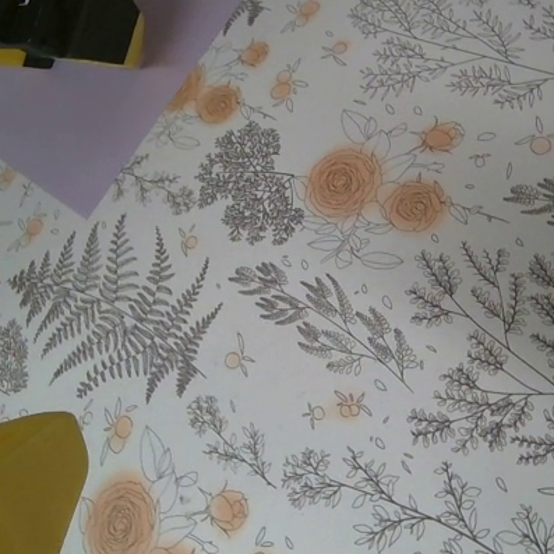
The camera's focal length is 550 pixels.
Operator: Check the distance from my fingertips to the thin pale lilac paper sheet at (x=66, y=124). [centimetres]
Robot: 36.3
